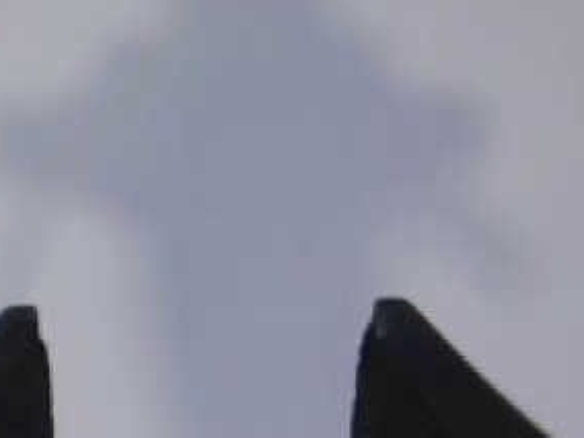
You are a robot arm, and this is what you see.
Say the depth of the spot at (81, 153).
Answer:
about 34.3 centimeters
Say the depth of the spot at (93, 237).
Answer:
about 34.2 centimeters
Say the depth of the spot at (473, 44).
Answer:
about 37.1 centimeters
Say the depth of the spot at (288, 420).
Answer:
about 34.9 centimeters
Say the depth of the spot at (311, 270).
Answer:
about 35.4 centimeters
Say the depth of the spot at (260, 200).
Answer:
about 35.3 centimeters
